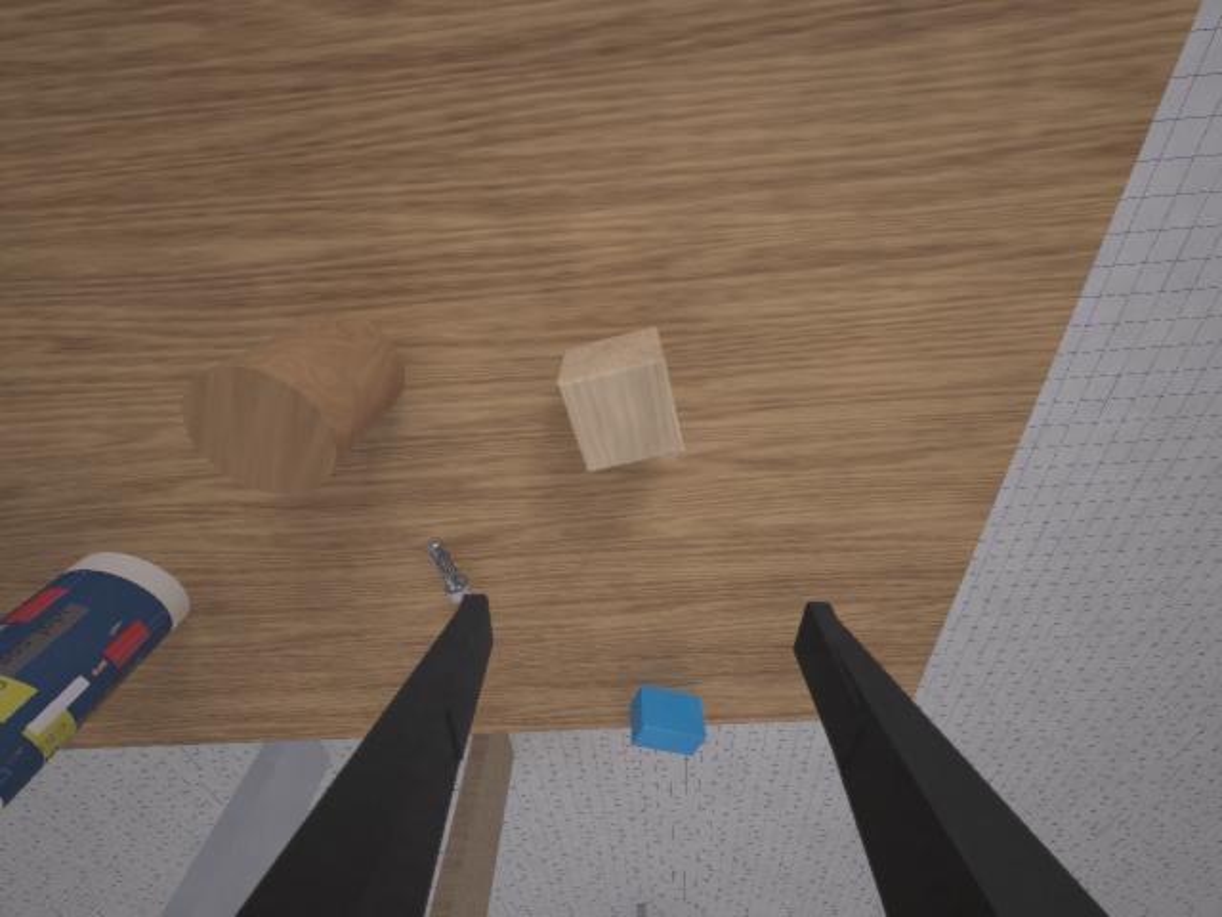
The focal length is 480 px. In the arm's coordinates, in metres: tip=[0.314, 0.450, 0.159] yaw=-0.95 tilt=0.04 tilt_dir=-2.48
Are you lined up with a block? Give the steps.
Block: pixel (619, 400)
Where the gripper would land: (631, 424)
Gap right in the picture ≈ -0.005 m
Gap up in the picture ≈ 0.011 m
Picture right, in the arm's axes = (cos(yaw), sin(yaw)) = (cos(-0.95), sin(-0.95)) = (0.582, -0.813)
Picture up, in the arm's axes = (-sin(yaw), cos(yaw)) = (0.813, 0.582)
Move = gap right · picture right + gap up · picture up = -0.005 · (0.582, -0.813) + 0.011 · (0.813, 0.582) = (0.006, 0.010) m
Target = tip + move = (0.314, 0.450) + (0.006, 0.010) = (0.320, 0.460) m
Length of the move = √(0.006² + 0.010²) = 0.012 m
Lined up (within 0.02 m)? 0.012 < 0.02, so yes
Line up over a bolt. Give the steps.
Bolt: pixel (447, 570)
Where the gripper would land: (631, 424)
Gap right in the picture ≈ -0.105 m
Gap up in the picture ≈ -0.117 m
Picture right, in the arm's axes = (cos(yaw), sin(yaw)) = (cos(-0.95), sin(-0.95)) = (0.582, -0.813)
Picture up, in the arm's axes = (-sin(yaw), cos(yaw)) = (0.813, 0.582)
Move = gap right · picture right + gap up · picture up = -0.105 · (0.582, -0.813) + (-0.117) · (0.813, 0.582) = (-0.156, 0.017) m
Target = tip + move = (0.314, 0.450) + (-0.156, 0.017) = (0.158, 0.467) m
Length of the move = √((-0.156)² + 0.017²) = 0.157 m
Lined up already (within 0.02 m)? 0.157 ≥ 0.02, so no
